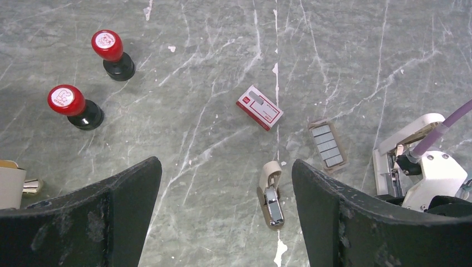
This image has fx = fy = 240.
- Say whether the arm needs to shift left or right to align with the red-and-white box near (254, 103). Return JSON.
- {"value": "right"}
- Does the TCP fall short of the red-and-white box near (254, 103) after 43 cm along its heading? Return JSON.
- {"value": false}
